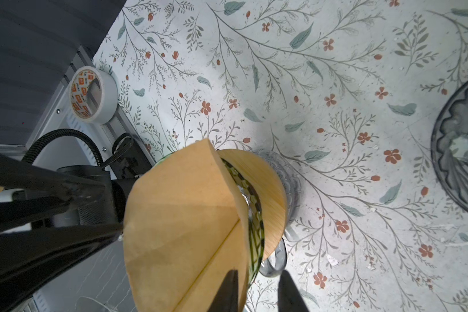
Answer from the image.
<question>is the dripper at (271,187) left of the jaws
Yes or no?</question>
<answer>No</answer>
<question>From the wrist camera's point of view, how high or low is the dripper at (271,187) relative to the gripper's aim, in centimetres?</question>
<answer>Roughly 0.3 cm up.</answer>
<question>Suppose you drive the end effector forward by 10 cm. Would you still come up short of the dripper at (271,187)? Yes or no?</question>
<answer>No</answer>
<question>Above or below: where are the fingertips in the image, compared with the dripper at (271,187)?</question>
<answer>The fingertips appear below the dripper at (271,187) in the image.</answer>
